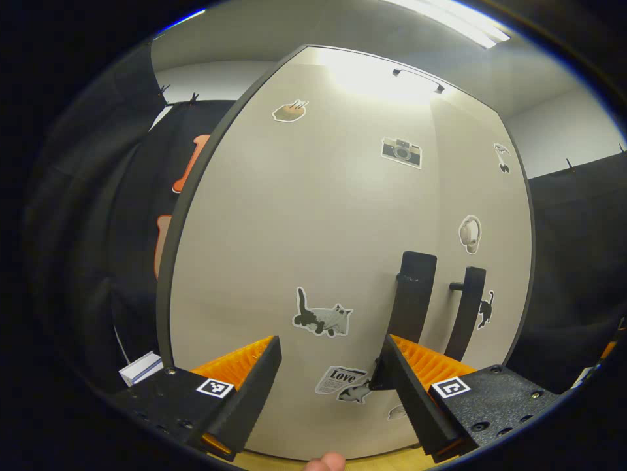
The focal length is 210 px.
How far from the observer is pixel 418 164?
209 mm

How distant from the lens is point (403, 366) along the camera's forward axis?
0.086 metres

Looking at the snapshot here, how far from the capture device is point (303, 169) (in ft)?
0.634

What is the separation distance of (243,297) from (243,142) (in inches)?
6.81

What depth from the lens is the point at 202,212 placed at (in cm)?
17.6

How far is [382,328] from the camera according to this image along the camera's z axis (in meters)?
0.168

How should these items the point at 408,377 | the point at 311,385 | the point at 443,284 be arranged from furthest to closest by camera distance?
1. the point at 443,284
2. the point at 311,385
3. the point at 408,377

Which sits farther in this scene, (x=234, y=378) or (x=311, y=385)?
(x=311, y=385)

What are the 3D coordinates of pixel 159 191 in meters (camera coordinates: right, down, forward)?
(-0.586, -0.188, 0.615)

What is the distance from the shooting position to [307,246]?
0.178m

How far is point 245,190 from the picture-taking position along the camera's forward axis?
18.4 centimetres

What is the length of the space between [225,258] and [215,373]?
0.112 metres

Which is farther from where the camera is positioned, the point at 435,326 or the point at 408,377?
the point at 435,326

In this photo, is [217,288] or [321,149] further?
[321,149]

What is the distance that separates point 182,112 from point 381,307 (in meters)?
1.179

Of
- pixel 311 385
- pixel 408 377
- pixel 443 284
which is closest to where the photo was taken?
pixel 408 377

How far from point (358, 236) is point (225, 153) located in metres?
0.166

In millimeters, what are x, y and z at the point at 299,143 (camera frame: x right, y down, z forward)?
(-17, -109, 200)

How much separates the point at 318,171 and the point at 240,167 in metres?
0.078

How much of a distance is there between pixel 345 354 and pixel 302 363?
0.041 metres

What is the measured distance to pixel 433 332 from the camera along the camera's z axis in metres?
0.169

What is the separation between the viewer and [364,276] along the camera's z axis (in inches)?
6.97

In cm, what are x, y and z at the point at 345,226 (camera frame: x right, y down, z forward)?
(2.9, -1.0, 18.5)
